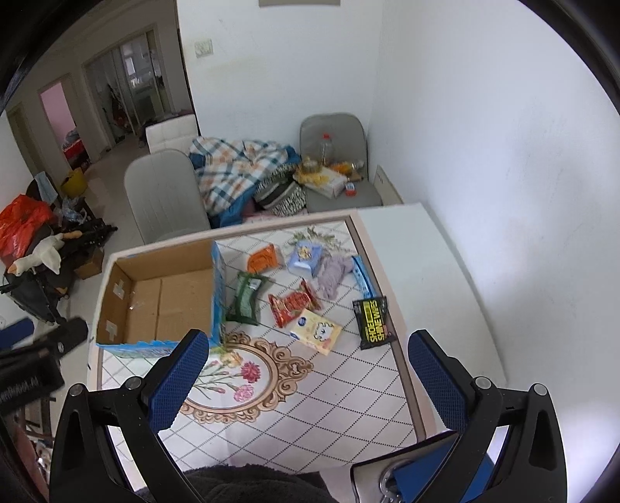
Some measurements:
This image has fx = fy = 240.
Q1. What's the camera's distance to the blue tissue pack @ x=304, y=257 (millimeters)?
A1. 624 mm

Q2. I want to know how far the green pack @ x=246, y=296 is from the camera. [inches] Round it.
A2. 21 in

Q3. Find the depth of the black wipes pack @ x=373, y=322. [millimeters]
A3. 525 mm

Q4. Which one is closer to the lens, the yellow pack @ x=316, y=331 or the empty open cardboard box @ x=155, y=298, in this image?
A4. the yellow pack

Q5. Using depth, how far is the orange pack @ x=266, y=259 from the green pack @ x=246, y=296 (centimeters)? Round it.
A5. 11 cm

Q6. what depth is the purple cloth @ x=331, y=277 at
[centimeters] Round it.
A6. 59 cm

